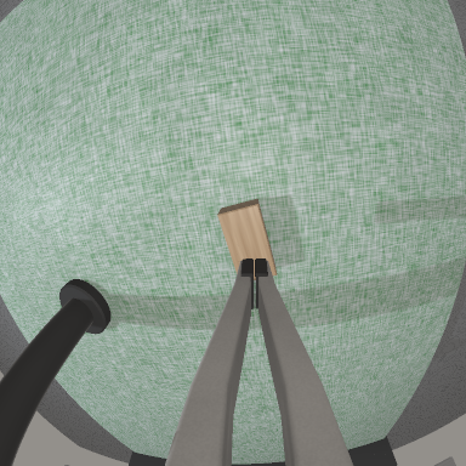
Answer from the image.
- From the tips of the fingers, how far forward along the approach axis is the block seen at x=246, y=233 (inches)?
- 3.2 in
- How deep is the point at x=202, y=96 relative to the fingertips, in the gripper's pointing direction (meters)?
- 0.111 m
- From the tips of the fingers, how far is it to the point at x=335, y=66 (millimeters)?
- 220 mm
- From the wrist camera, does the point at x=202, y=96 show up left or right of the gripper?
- Left
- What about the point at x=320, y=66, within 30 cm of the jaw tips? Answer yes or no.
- Yes
